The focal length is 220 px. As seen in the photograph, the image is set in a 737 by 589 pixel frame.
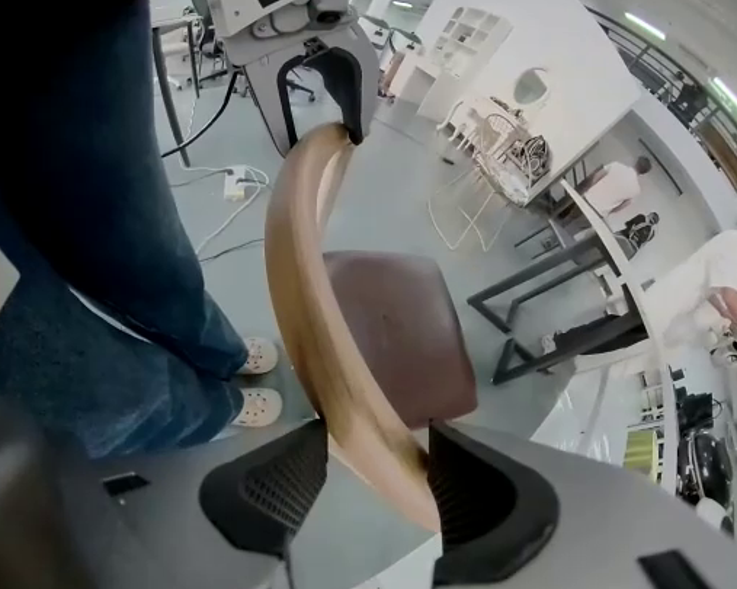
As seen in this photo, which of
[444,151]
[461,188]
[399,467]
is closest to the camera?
[399,467]

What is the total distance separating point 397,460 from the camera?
0.09m

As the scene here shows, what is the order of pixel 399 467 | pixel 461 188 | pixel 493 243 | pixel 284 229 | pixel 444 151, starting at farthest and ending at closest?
pixel 444 151, pixel 461 188, pixel 493 243, pixel 284 229, pixel 399 467

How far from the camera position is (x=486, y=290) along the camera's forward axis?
1.04 meters

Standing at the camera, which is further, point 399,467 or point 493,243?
point 493,243

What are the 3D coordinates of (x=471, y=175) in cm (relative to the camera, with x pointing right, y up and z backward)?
(114.2, 136.0, -218.3)

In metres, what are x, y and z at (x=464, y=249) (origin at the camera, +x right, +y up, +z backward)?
(0.643, 0.311, -1.396)

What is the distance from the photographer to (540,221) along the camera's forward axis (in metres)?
2.51

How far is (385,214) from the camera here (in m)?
1.27

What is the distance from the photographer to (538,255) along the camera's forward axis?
1.86 metres

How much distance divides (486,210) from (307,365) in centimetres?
226.0

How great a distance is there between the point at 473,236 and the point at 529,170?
1.36 meters

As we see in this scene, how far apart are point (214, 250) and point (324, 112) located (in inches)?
67.00

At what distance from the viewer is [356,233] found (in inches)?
43.61

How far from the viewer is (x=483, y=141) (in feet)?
7.61

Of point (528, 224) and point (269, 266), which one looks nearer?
point (269, 266)

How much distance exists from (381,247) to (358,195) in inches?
15.90

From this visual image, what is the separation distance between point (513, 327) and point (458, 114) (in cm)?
305.6

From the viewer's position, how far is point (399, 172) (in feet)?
5.21

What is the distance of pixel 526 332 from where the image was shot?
1.25m

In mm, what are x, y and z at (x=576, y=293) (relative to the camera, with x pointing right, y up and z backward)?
(2402, 63, -1952)

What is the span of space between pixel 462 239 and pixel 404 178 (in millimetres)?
639

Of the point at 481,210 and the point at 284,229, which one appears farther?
the point at 481,210
